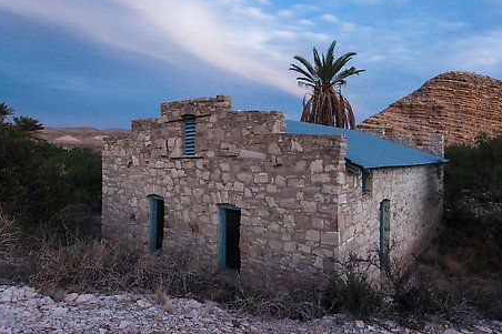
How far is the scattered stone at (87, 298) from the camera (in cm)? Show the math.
Edge pixels: (74, 299), (98, 299)
True size ≈ 36.3 cm
Size in the image = 98 - 74 = 24 px
Focal length ≈ 360 px
Depth = focal length * true size / size in the image = 360 * 36.3 / 24 = 544.5 cm
